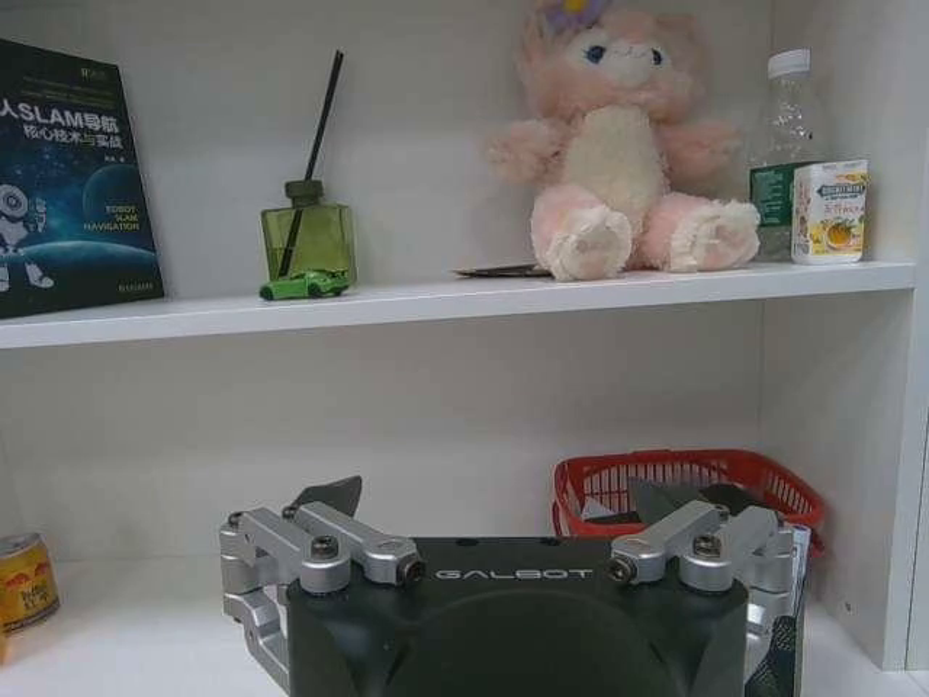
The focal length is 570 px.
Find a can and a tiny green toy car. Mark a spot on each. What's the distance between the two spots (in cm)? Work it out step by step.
Can: at (31, 601), depth ≈ 62.4 cm
Tiny green toy car: at (311, 283), depth ≈ 48.6 cm
Gap across the image ≈ 48.0 cm
Depth gap = 62.4 - 48.6 = 13.8 cm
Distance = √(gap across the image² + depth gap²) = √(48.0² + 13.8²) = 49.9 cm
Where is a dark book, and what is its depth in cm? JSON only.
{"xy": [76, 228], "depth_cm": 58.0}
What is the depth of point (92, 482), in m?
0.741
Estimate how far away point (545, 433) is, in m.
0.698
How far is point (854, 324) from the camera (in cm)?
49.4
